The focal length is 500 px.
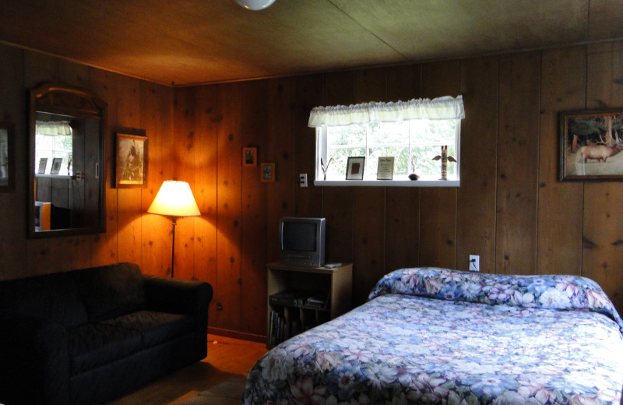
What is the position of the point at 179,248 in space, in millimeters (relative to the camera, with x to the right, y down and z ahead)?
(-1280, 449, 4824)

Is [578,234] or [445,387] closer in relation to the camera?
[445,387]

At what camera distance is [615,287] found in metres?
3.20

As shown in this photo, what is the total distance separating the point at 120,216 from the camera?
4266 millimetres

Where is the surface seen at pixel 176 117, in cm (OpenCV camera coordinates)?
(-131, -83, 482)

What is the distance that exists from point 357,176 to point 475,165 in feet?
3.04

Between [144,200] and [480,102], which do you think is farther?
[144,200]

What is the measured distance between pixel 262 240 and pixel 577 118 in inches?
103

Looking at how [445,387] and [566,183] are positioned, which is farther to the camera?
[566,183]

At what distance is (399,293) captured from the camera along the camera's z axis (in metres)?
3.41

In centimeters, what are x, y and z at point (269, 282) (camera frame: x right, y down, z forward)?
(-34, 64, 402)

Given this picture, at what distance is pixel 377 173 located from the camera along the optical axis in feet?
13.0

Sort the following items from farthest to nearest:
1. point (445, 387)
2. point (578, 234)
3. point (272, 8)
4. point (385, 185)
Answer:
point (385, 185)
point (578, 234)
point (272, 8)
point (445, 387)

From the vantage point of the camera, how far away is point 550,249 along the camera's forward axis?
132 inches

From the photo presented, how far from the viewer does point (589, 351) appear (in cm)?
219

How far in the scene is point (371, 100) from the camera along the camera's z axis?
13.0 ft

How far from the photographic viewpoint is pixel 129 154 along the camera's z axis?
432 cm

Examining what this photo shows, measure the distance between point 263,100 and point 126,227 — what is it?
5.35ft

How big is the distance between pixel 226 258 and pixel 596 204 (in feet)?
9.88

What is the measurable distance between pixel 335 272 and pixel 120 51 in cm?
224

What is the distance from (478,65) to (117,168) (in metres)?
2.98

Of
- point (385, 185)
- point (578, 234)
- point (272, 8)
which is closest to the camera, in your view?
point (272, 8)

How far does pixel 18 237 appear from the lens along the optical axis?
3479 mm
